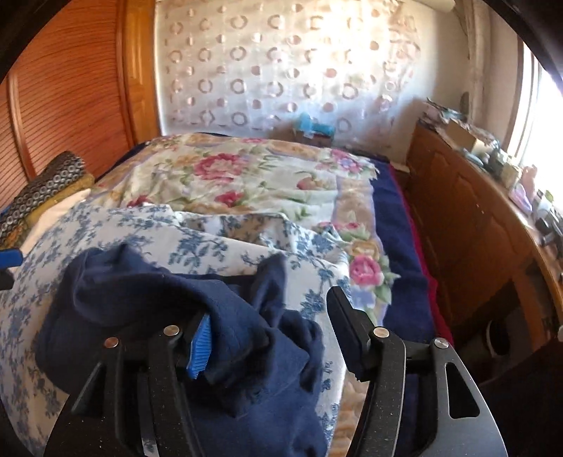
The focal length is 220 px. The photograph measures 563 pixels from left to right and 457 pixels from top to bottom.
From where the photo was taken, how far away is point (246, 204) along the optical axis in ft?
2.44

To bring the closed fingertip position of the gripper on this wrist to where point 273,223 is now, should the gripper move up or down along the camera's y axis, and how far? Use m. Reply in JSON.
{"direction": "up", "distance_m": 0.058}

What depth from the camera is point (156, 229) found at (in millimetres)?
268

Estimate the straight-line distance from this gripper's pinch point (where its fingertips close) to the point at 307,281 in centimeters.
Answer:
10.0

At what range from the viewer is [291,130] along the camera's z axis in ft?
5.73

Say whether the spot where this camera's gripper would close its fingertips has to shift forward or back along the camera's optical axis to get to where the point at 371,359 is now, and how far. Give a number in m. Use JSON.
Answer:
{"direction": "back", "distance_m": 0.069}

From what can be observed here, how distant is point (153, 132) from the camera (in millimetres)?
1800

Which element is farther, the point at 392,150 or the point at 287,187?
the point at 392,150

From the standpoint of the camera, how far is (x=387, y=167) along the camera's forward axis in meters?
1.10

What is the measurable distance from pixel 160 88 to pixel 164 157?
1.30 m

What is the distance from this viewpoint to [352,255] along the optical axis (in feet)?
1.99

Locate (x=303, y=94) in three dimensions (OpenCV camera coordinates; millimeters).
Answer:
(222, -1143, 1516)

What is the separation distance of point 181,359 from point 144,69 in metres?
2.33

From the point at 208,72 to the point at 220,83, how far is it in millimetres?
167

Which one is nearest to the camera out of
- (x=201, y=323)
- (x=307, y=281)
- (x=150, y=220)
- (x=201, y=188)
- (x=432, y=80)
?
(x=201, y=323)

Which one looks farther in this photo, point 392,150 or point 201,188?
point 392,150

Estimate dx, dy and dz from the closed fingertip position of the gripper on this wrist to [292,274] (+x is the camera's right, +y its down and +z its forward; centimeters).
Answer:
(1.7, 0.8, 9.9)

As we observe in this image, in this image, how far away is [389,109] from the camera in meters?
1.39

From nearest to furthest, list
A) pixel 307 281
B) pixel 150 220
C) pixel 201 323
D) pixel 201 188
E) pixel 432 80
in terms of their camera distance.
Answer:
pixel 201 323
pixel 307 281
pixel 150 220
pixel 201 188
pixel 432 80

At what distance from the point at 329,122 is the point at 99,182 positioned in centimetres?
170.4

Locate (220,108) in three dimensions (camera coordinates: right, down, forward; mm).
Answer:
(-508, -1139, 1696)

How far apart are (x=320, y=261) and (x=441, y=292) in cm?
120.3

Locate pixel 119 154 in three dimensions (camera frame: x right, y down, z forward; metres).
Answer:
(-0.926, -0.467, 0.975)

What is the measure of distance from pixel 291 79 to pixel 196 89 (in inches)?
34.38

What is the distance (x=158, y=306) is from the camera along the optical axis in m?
0.13

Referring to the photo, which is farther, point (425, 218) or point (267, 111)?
point (267, 111)

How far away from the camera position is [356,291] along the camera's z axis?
1.698 feet
